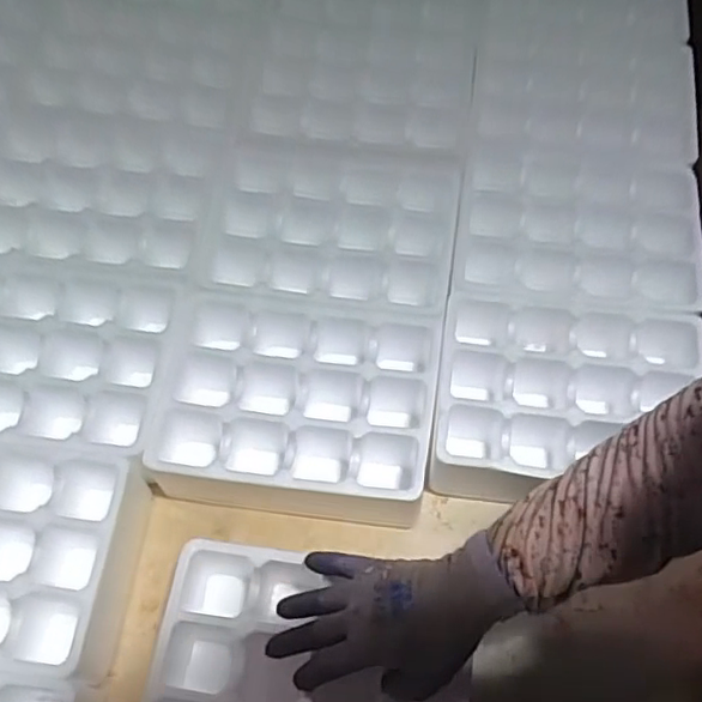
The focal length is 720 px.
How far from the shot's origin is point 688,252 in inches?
28.73

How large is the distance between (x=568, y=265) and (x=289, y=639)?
0.450 metres

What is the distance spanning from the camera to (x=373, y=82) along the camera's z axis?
911 millimetres

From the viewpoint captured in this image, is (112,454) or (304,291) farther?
(304,291)

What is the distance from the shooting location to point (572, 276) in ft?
2.371

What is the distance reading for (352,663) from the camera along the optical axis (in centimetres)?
48.7

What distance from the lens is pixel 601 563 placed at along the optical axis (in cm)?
43.4

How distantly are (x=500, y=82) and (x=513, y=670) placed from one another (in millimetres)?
628

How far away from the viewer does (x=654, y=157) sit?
81.3cm

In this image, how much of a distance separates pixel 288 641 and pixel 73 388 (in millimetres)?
320

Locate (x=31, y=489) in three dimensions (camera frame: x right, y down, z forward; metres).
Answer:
(-0.276, 0.122, 0.625)

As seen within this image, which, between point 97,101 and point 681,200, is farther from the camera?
point 97,101

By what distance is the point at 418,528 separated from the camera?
0.660 metres

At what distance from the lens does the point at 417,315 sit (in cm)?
70.7

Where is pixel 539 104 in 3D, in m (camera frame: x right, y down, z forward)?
(0.211, -0.266, 0.845)

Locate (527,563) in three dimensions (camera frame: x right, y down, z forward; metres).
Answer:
(0.115, 0.138, 0.446)

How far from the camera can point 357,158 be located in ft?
2.760

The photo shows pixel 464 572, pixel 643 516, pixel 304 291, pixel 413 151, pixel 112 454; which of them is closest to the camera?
pixel 643 516

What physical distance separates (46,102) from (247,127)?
253 mm

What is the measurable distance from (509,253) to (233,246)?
282 mm

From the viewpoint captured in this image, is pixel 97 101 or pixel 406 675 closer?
pixel 406 675

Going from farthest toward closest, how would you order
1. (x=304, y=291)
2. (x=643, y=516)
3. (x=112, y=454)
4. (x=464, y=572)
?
(x=304, y=291) → (x=112, y=454) → (x=464, y=572) → (x=643, y=516)

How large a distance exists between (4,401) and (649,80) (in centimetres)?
77.0
